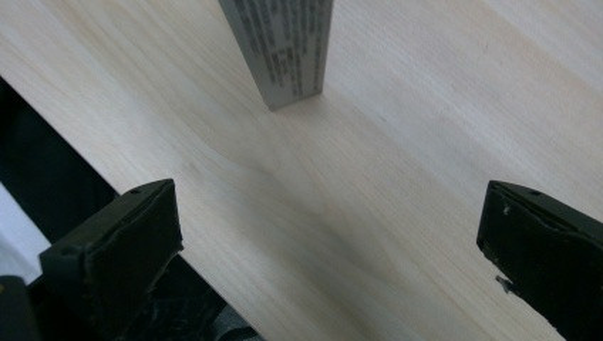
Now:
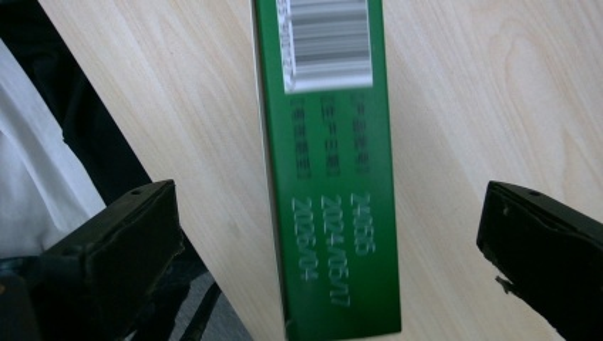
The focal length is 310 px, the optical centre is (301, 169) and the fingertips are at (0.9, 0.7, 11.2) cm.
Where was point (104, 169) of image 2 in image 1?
[32, 181]
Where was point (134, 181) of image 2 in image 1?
[77, 190]
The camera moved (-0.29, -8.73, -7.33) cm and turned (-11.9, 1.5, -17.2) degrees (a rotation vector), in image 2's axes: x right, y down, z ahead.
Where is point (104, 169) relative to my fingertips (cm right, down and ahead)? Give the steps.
In image 1: (32, 181)
Lens distortion: small
Corrected for the turn = (32, 181) rotated by (11.9, -1.5, 17.2) degrees = (25, 29)
Disparity in y = 29 - 169 = -140 px
Pixels from centre = 29 - 169 = -140 px
Depth = (focal length · move down - pixels from centre · move ahead) / disparity = (310 · (-8.73) - (-140) · (-7.33)) / (-140) = (-2706.3 - 1026.2) / (-140) = -3732.5 / (-140) = 26.7 cm
Right of the camera = (x - centre x) · depth / focal length = (104 - 301) · 26.7 / 310 = -17.0 cm
Down from the camera = (y - centre y) · depth / focal length = (169 - 169) · 26.7 / 310 = 0.0 cm
From the fingertips = (right, down, depth) - fingertips = (-17.0, 0.0, 26.7) - (0.9, 0.7, 11.2) = (-17.9, -0.7, 15.5) cm
Between the fingers? no
